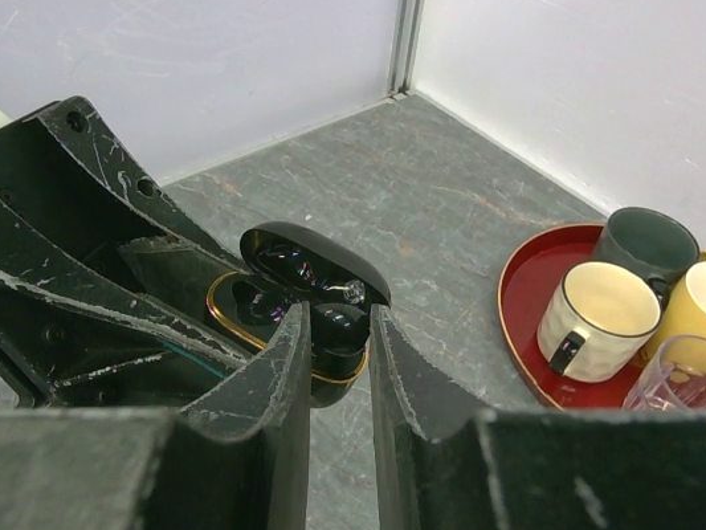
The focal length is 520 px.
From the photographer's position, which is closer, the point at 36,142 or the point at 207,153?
the point at 36,142

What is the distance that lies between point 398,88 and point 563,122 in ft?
1.028

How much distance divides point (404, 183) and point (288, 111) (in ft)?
0.797

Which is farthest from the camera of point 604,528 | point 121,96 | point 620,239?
point 121,96

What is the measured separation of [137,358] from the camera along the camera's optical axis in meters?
0.167

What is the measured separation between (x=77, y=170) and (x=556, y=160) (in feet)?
2.285

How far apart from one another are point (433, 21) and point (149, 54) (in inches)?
17.53

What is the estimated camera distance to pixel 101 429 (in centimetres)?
3.4

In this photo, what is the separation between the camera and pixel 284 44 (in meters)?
0.727

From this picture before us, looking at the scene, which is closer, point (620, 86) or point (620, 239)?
point (620, 239)

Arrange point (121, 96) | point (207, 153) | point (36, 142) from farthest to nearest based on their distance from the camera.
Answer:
1. point (207, 153)
2. point (121, 96)
3. point (36, 142)

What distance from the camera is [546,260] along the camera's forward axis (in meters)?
0.612

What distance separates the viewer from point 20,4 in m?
0.503

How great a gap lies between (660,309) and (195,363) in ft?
1.448

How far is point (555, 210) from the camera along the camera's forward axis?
0.683 meters

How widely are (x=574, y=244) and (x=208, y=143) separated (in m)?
0.519

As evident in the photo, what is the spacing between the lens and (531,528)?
0.099ft

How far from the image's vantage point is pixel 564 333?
46.8 centimetres

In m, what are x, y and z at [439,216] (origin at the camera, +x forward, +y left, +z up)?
(0.655, -0.109, 0.062)

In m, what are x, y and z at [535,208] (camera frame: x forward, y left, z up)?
(0.682, -0.242, 0.075)

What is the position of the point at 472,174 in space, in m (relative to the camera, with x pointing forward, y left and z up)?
(0.722, -0.167, 0.127)

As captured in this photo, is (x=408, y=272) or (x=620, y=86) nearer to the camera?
(x=408, y=272)

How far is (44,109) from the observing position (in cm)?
17.3
